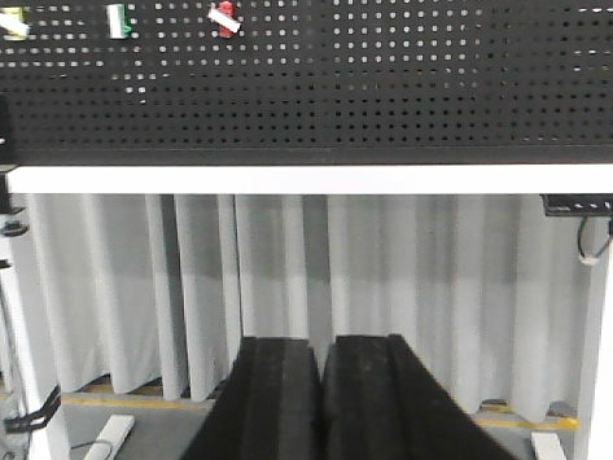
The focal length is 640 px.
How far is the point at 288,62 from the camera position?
0.74 meters

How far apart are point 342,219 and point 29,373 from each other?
2.387ft

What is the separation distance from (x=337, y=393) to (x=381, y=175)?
674mm

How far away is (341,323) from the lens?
1.60 m

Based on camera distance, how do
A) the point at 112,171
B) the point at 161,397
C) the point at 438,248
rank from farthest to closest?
the point at 161,397
the point at 438,248
the point at 112,171

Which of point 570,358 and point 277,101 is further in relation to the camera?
point 570,358

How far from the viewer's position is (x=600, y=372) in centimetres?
108.2

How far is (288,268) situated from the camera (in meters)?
1.58

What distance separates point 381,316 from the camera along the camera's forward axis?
1.62m

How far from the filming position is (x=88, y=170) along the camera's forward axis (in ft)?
2.65

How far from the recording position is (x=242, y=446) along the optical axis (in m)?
0.08

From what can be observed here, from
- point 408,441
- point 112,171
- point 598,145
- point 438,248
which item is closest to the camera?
point 408,441

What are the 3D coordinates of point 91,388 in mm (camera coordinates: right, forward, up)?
(-607, 1848, -447)

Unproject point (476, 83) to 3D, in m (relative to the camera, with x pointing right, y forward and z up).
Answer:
(0.196, 0.730, 0.169)

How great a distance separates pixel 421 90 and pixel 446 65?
0.04 metres

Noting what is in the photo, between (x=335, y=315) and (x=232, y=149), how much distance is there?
88.6cm

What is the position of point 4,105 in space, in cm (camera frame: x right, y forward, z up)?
(-37.3, 80.2, 15.4)

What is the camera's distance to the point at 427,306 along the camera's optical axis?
1605 mm

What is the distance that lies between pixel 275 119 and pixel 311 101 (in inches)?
1.94

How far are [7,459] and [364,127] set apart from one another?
131.3 centimetres

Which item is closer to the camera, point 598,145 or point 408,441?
point 408,441

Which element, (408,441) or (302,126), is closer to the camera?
(408,441)

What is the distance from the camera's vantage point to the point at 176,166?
80.4 centimetres
